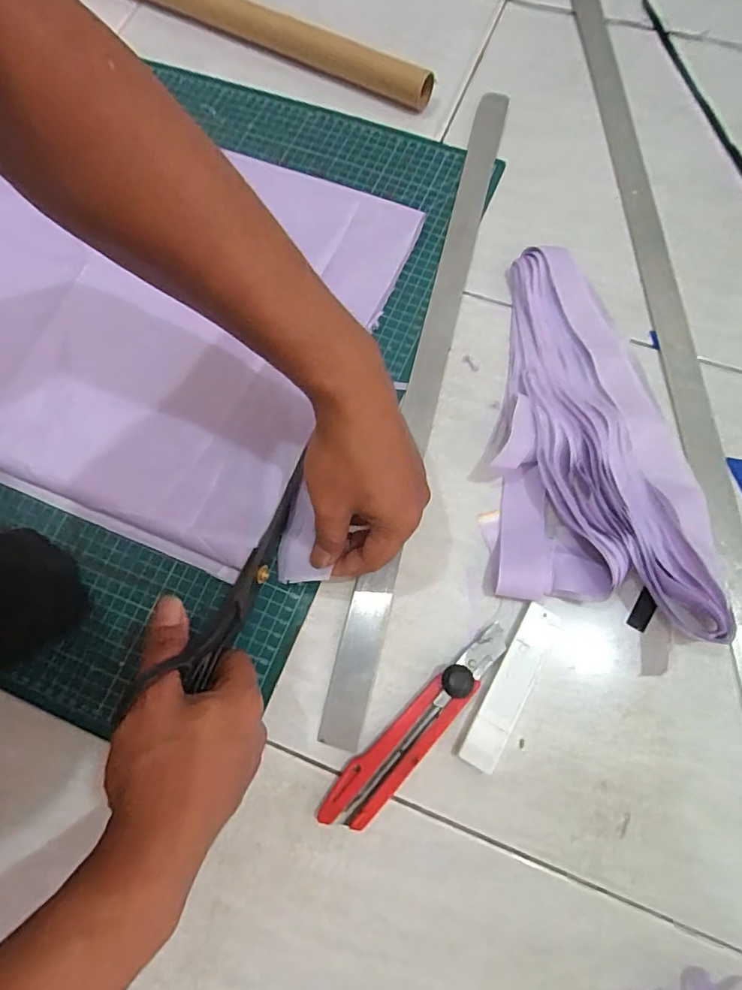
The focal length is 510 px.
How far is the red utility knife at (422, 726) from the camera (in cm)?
34.7
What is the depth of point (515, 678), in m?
0.348
